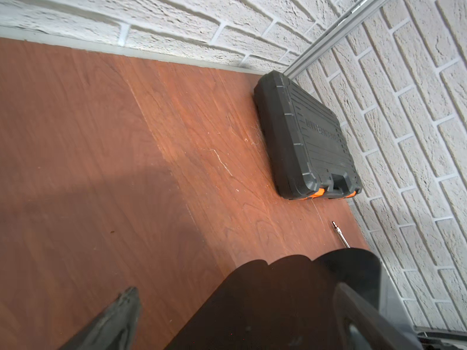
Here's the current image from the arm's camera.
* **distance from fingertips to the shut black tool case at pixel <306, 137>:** 0.381 metres.
